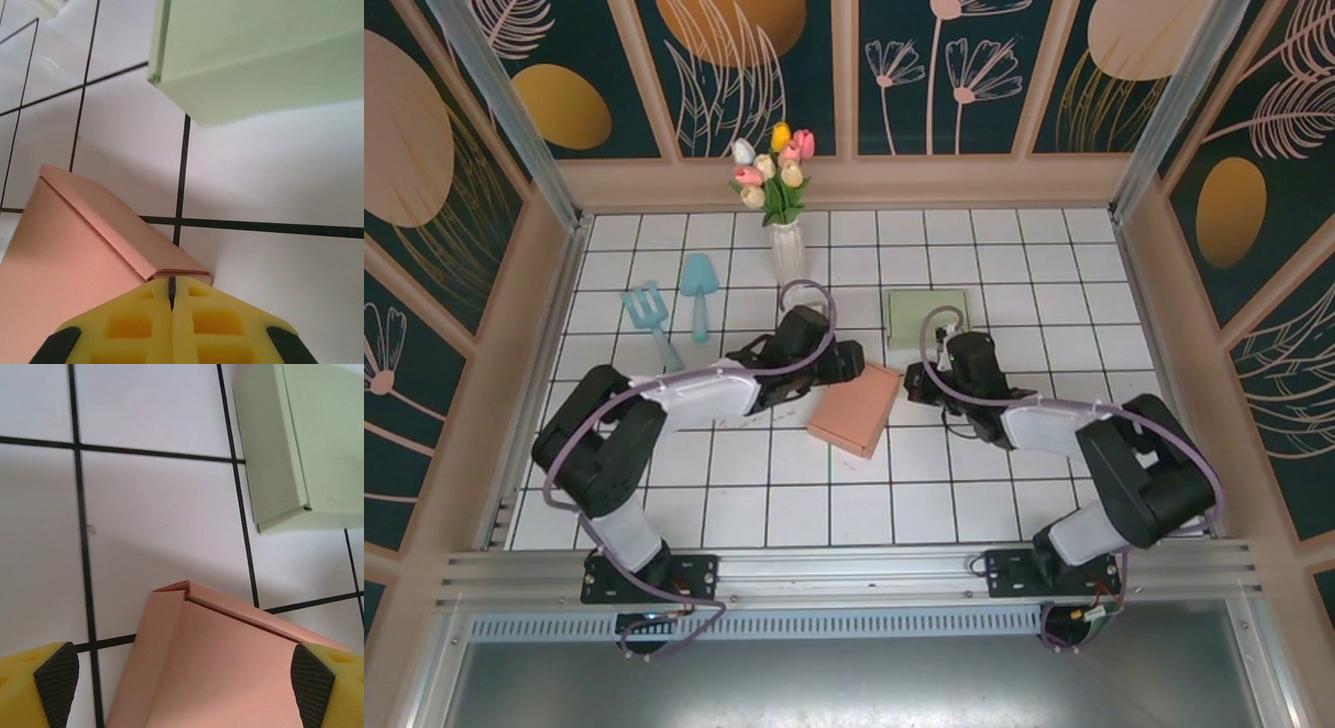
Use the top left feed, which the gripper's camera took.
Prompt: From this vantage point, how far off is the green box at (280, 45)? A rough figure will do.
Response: The green box at (280, 45) appears at a camera distance of 4 inches.

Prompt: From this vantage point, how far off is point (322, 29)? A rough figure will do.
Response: Point (322, 29) appears at a camera distance of 4 inches.

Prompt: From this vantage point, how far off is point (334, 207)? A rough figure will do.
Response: Point (334, 207) appears at a camera distance of 5 inches.

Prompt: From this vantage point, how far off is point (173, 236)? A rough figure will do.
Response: Point (173, 236) appears at a camera distance of 6 inches.

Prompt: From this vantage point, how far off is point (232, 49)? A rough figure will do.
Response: Point (232, 49) appears at a camera distance of 4 inches.

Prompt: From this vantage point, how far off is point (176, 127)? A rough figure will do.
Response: Point (176, 127) appears at a camera distance of 7 inches.

